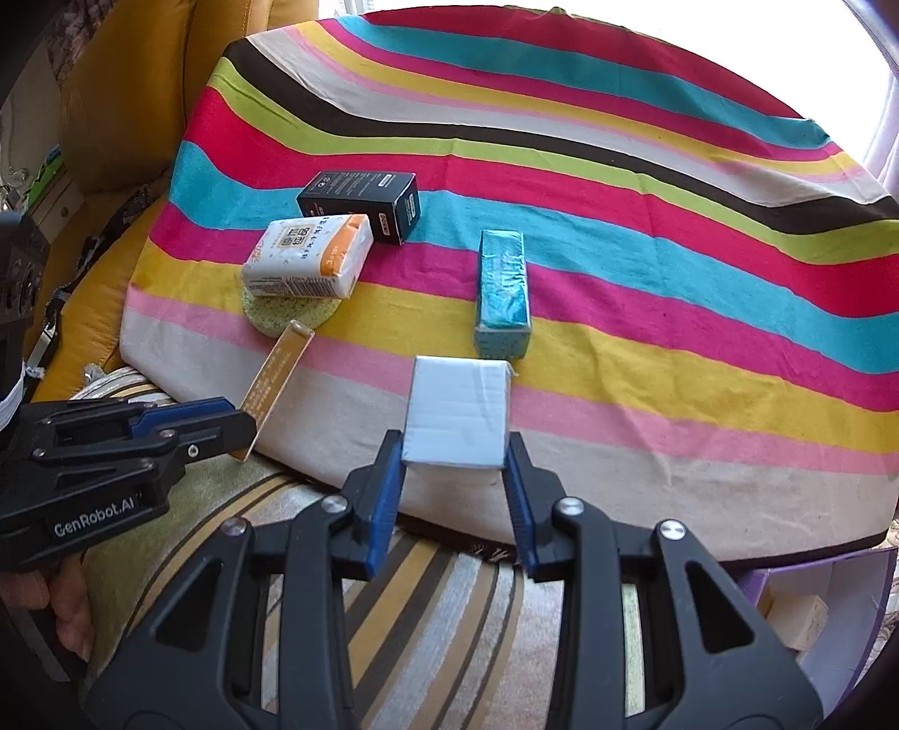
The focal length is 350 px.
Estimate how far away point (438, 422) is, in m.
0.113
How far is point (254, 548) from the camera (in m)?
0.063
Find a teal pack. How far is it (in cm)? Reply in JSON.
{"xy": [502, 292], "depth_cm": 17.1}
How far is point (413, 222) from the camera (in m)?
0.238
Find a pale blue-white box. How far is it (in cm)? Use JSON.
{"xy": [458, 416], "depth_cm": 11.4}
